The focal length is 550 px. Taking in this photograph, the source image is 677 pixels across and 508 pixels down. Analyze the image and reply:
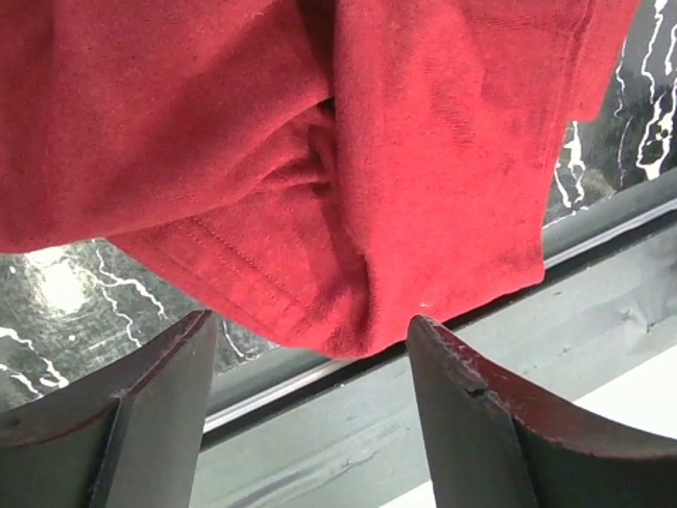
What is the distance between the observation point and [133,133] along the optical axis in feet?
0.564

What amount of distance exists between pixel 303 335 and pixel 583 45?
0.612ft

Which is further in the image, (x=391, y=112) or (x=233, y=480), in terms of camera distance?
(x=233, y=480)

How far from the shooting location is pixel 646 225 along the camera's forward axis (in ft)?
1.183

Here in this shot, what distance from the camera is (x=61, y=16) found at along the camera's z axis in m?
0.154

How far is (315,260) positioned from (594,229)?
18.6cm

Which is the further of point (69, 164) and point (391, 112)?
point (391, 112)

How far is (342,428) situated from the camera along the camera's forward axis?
1.049ft

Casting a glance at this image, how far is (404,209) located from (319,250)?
4.3cm

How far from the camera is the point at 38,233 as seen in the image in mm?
168

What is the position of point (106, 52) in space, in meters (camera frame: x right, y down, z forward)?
(-0.071, -0.061, 0.164)

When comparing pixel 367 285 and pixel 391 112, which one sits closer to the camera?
pixel 391 112

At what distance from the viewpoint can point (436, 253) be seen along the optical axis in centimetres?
28.0

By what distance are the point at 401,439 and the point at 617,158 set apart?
0.209m

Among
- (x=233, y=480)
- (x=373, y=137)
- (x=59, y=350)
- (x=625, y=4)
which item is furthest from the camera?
(x=233, y=480)

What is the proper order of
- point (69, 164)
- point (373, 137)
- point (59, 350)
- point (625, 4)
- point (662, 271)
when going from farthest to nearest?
point (662, 271)
point (625, 4)
point (59, 350)
point (373, 137)
point (69, 164)

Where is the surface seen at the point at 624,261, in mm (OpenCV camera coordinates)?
(183, 5, 357)

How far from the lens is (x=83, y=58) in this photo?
6.31 inches

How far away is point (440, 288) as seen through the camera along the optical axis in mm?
291

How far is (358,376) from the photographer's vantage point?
308 millimetres

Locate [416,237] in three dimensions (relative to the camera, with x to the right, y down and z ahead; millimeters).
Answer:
(37, -8, 267)

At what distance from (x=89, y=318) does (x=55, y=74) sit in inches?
4.27

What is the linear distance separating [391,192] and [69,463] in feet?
0.592
